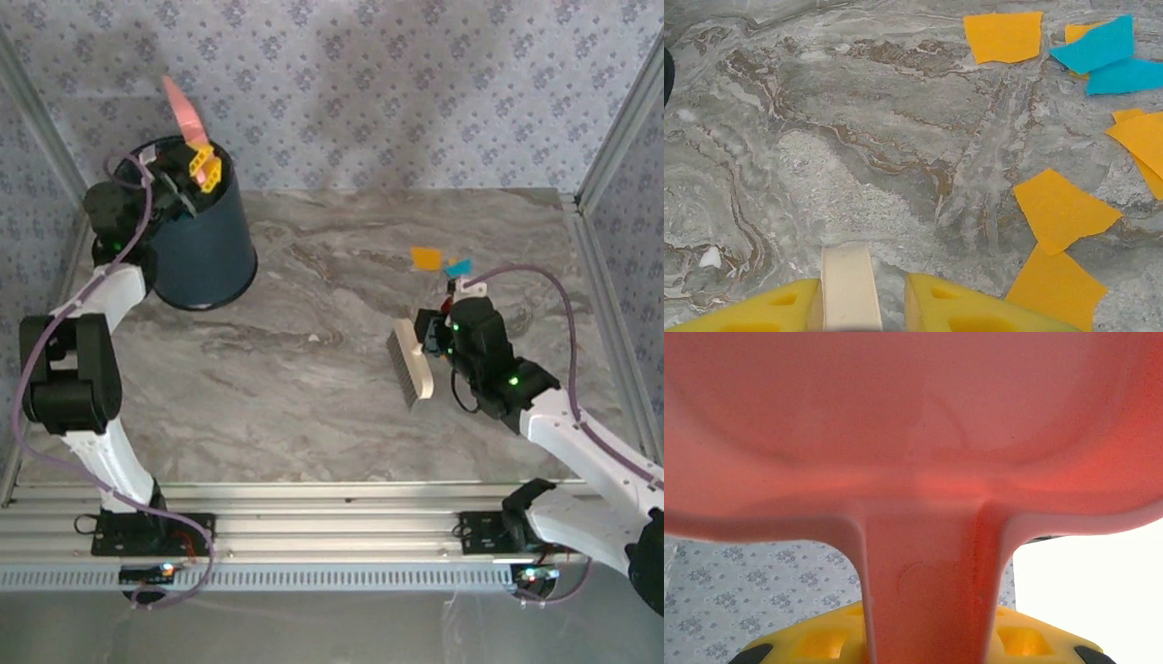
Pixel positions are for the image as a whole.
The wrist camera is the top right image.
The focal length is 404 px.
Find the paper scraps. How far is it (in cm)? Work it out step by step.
Location: (1002, 36)
Opposite edges: (968, 40), (1041, 37)
Size in the image = sqrt((1041 - 968)**2 + (40 - 37)**2) = 73 px
Actual size ~ 6.1 cm
Distance = focal length * actual size / size in the image = 404 * 6.1 / 73 = 33.8 cm
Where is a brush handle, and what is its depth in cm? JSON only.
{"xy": [850, 286], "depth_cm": 9.8}
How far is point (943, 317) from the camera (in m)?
0.07
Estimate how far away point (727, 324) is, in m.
0.07
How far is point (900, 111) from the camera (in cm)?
34.8
